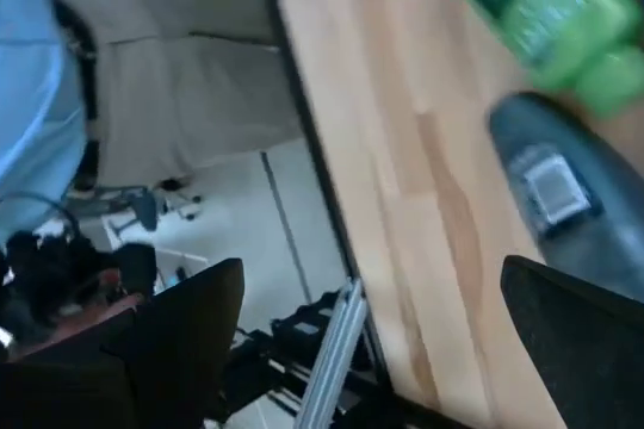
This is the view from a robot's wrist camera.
Along its own axes, the gripper should go toward the green tube at x=562, y=42 by 0.06 metres right and 0.06 metres up.
The green tube at x=562, y=42 sits 0.13 metres from the camera.
